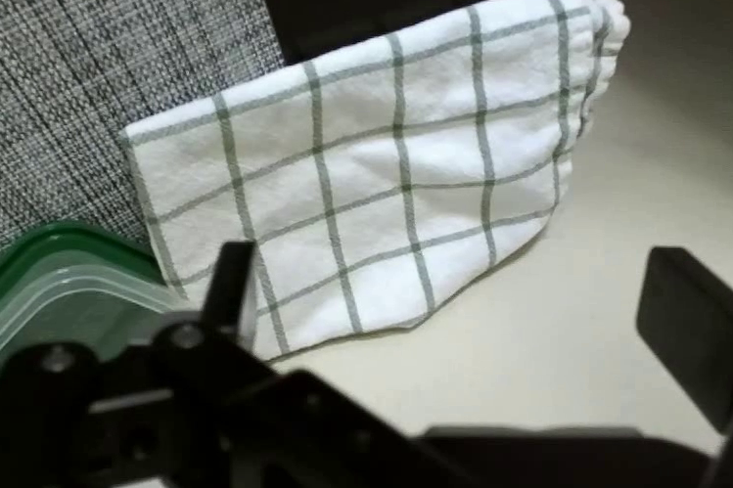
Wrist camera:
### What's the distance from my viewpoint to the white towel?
around 33.2 cm

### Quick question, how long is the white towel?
around 21.6 cm

